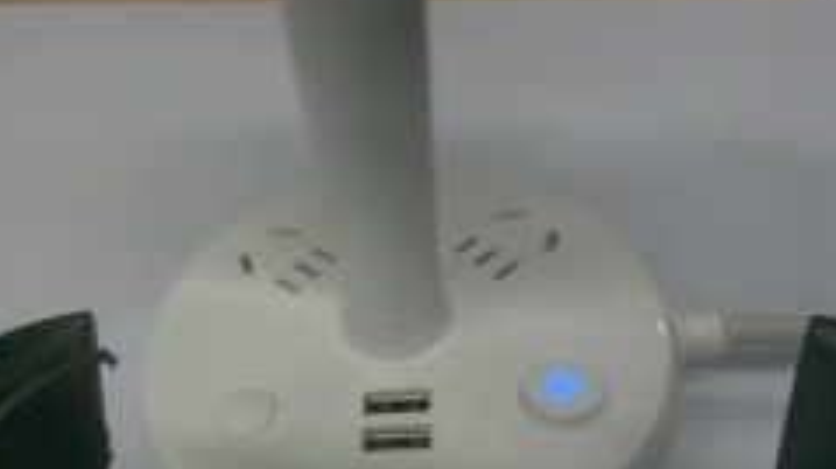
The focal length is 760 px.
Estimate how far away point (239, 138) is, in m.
0.284
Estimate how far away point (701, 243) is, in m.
0.220
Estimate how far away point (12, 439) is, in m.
0.072
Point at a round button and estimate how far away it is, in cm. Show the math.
Pixel: (561, 383)
Edge pixels: (522, 388), (603, 388)
Apparent size = 603 - 522 = 81 px
Actual size ≈ 1.6 cm
Distance = focal length · actual size / apparent size = 760 · 1.6 / 81 = 15.0 cm
